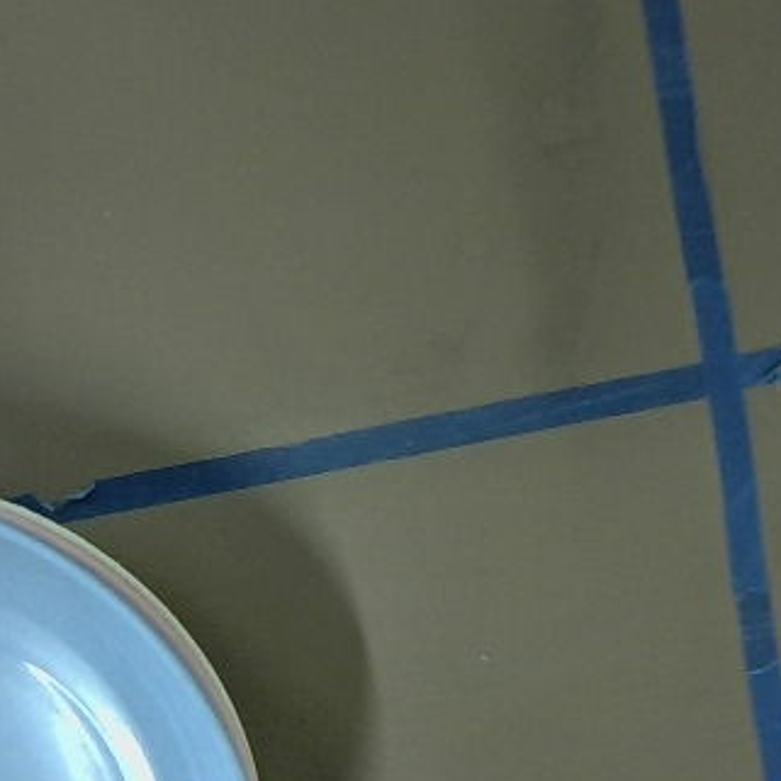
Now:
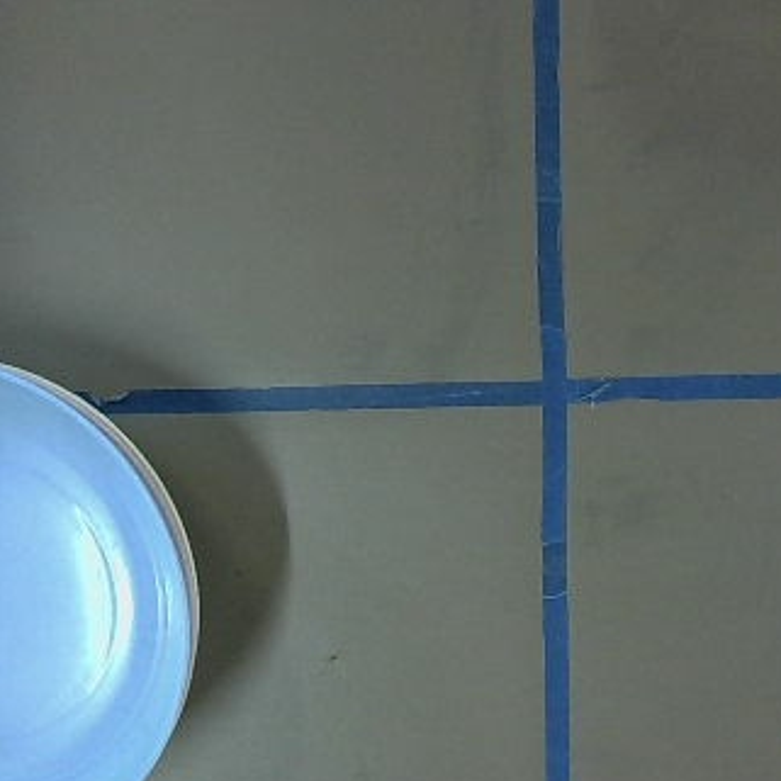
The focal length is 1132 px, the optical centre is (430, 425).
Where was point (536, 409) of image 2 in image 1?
[700, 406]
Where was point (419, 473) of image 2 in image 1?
[546, 527]
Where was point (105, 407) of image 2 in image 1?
[63, 513]
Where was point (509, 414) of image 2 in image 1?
[662, 419]
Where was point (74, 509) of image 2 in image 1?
[44, 681]
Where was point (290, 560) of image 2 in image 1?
[377, 687]
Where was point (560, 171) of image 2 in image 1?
[684, 52]
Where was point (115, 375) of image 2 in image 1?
[69, 461]
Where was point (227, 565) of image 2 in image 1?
[285, 712]
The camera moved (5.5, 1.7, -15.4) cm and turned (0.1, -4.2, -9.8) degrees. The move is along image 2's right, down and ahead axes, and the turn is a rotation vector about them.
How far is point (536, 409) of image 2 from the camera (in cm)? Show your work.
In image 1: (700, 406)
Lens distortion: small
Without the rotation = (700, 406) rotated by (-0.1, 4.2, 9.8) degrees = (788, 462)
Disparity in x = 788 - 536 = 252 px
Pixels from centre = 788 - 430 = 358 px
Depth = (focal length · move right - pixels from centre · move ahead) / disparity = (1132 · 5.5 - 358 · (-15.4)) / 252 = (6226 - (-5513.2)) / 252 = 11739.2 / 252 = 46.6 cm
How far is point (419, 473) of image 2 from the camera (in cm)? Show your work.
In image 1: (546, 527)
Lens distortion: small
Without the rotation = (546, 527) rotated by (-0.1, 4.2, 9.8) degrees = (611, 556)
Disparity in x = 611 - 419 = 192 px
Pixels from centre = 611 - 430 = 181 px
Depth = (focal length · move right - pixels from centre · move ahead) / disparity = (1132 · 5.5 - 181 · (-15.4)) / 192 = (6226 - (-2787.4)) / 192 = 9013.4 / 192 = 46.9 cm
